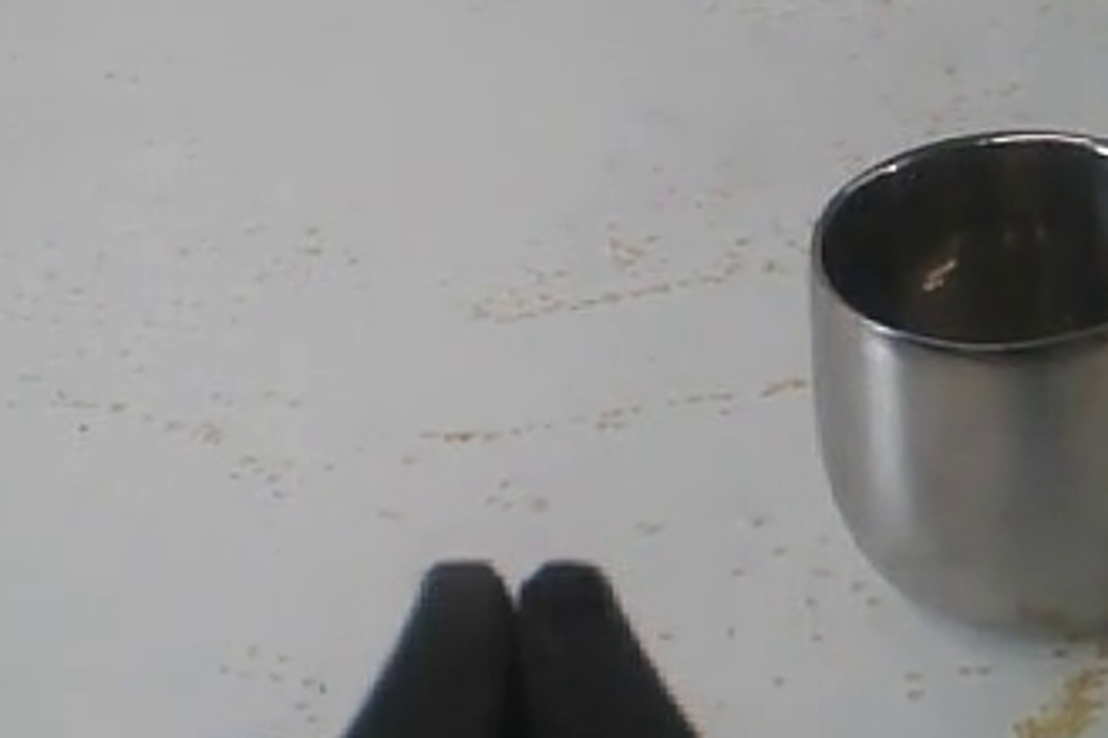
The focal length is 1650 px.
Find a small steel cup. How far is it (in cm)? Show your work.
Location: (1015, 284)
Opposite edges: (1012, 132), (1035, 627)
Apparent span = √((1035 - 1012)² + (627 - 132)²) = 496 px
Actual span ≈ 9.1 cm
Distance = focal length · actual span / apparent span = 1650 · 9.1 / 496 = 30.3 cm
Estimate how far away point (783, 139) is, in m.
0.470
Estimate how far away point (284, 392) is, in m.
0.426
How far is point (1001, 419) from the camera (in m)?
0.277
